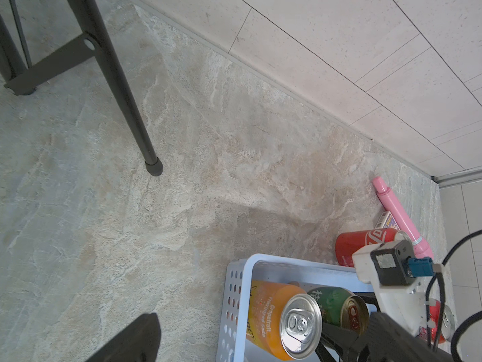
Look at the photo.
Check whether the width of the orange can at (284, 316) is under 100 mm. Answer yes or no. Yes.
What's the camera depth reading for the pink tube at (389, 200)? 508 mm.
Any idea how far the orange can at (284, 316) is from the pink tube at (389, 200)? 409 mm.
